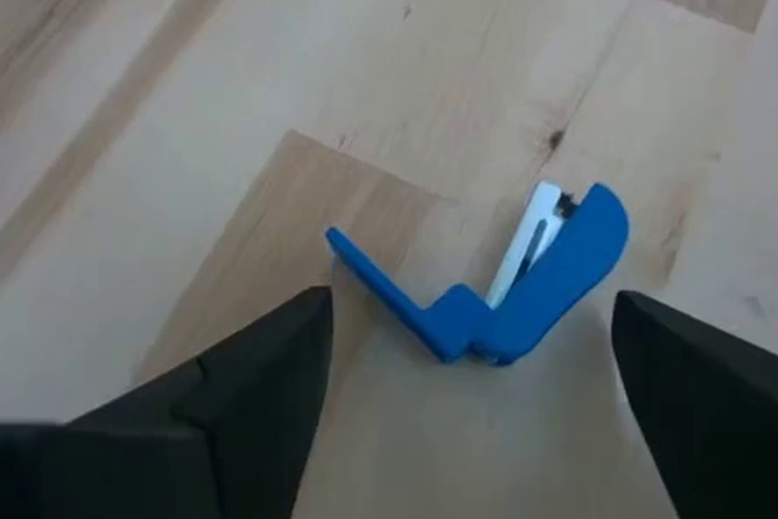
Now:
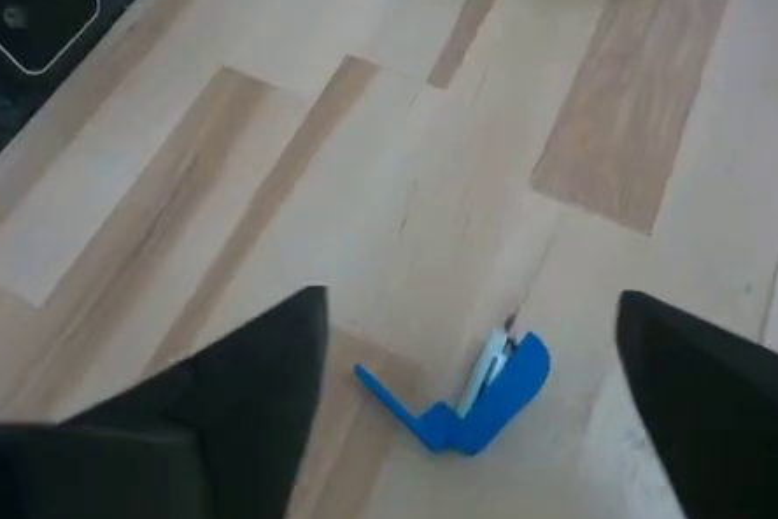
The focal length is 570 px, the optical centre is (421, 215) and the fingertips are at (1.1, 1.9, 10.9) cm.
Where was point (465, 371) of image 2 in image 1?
[498, 239]
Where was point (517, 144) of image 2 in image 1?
out of view
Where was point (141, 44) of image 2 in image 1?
out of view
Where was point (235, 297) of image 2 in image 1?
[170, 93]
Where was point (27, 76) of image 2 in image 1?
out of view
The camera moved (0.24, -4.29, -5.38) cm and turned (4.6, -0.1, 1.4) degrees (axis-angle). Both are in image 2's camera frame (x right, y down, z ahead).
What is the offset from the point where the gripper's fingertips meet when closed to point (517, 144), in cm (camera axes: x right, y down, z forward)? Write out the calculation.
Match in image 1: out of view, so can't triangulate
Depth ≈ 21.3 cm
Right of the camera = (x − centre x) × depth / focal length = (517 − 421) × 21.3 / 570 = 3.6 cm
Down from the camera = (y − centre y) × depth / focal length = (144 − 215) × 21.3 / 570 = -2.7 cm
Offset = (right, down, depth) − fingertips = (3.6, -2.7, 21.3) − (1.1, 1.9, 10.9) = (2.5, -4.6, 10.4) cm
Between the fingers? no
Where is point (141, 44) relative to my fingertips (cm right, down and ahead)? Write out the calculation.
Match in image 1: out of view, so can't triangulate
Depth ≈ 23.1 cm
Right of the camera ≈ -11.5 cm
Down from the camera ≈ -7.0 cm
Offset = (right, down, depth) − fingertips = (-11.5, -7.0, 23.1) − (1.1, 1.9, 10.9) = (-12.6, -8.9, 12.2) cm
Between the fingers? no
